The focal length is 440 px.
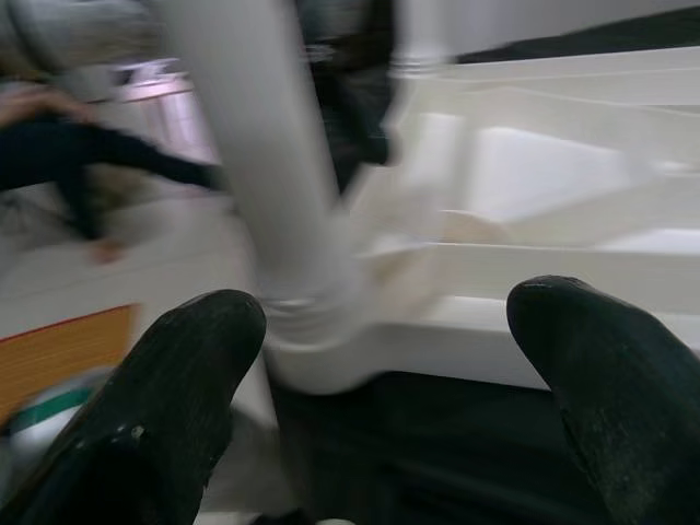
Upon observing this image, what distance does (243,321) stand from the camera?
92mm

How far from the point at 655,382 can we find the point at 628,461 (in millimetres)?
12

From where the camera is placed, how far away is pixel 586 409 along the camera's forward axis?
0.07 metres

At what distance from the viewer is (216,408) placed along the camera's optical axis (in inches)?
3.00

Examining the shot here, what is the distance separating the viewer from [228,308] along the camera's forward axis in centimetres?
8.9

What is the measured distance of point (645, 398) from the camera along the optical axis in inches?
2.42

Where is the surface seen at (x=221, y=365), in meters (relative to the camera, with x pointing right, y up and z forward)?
(-0.023, -0.019, 0.078)

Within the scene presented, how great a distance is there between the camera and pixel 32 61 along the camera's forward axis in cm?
29.7

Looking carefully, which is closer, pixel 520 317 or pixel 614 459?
pixel 614 459

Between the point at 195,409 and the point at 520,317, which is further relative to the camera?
the point at 520,317

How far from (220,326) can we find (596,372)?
2.57 inches

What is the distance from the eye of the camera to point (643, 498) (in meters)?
0.06

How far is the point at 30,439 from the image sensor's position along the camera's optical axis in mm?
302

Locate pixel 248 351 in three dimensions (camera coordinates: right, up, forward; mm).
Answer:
(-21, -20, 93)

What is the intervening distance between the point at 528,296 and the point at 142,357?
0.08m

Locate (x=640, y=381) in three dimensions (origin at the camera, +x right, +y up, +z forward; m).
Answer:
(0.041, -0.018, 0.063)

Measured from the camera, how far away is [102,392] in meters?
0.07

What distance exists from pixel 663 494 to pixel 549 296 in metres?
0.04

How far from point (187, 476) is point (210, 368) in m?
0.02

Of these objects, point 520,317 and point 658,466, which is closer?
point 658,466
